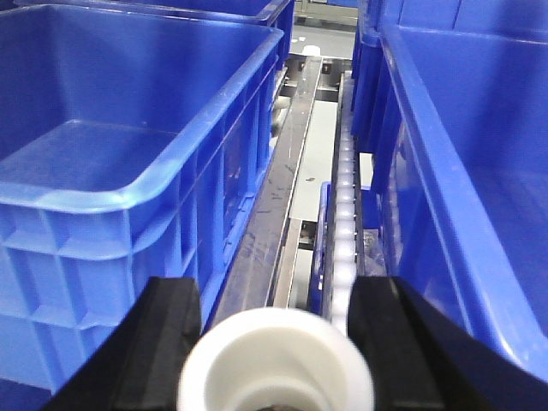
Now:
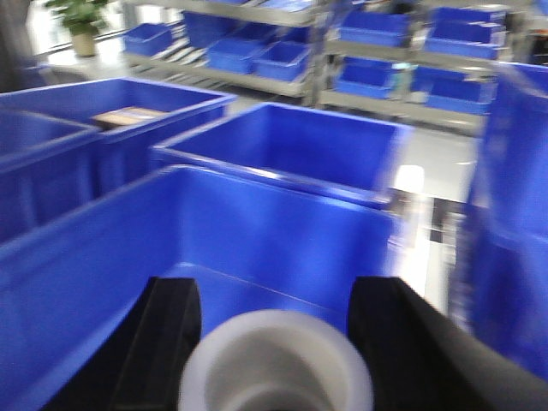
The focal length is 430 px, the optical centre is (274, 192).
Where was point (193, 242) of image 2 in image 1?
[75, 94]
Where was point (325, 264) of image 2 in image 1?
[216, 93]
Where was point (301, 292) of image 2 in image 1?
hidden
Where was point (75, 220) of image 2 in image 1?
out of view
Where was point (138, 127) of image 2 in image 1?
out of view
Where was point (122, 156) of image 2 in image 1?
out of view
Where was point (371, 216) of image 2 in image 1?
[251, 31]
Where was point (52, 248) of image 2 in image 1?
out of view
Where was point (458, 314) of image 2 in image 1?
[348, 138]
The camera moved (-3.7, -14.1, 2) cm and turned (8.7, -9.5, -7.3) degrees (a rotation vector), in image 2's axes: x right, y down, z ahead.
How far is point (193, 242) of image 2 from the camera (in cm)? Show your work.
In image 1: (75, 94)
Lens distortion: small
With the camera's turn undone = (75, 94) rotated by (-8.7, 9.5, 7.3) degrees = (168, 146)
Shift in y = 146 - 242 = -96 px
Pixels from centre = 146 - 192 = -46 px
Depth = (focal length · move down - pixels from centre · move ahead) / shift = (430 · (-14.1) - (-46) · 2) / (-96) = (-6063 - (-92)) / (-96) = -5971 / (-96) = 62.2 cm
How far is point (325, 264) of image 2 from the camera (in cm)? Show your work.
In image 1: (216, 93)
Lens distortion: small
With the camera's turn undone = (216, 93) rotated by (-8.7, 9.5, 7.3) degrees = (297, 158)
Shift in y = 158 - 264 = -106 px
Pixels from centre = 158 - 192 = -34 px
Depth = (focal length · move down - pixels from centre · move ahead) / shift = (430 · (-14.1) - (-34) · 2) / (-106) = (-6063 - (-68)) / (-106) = -5995 / (-106) = 56.6 cm
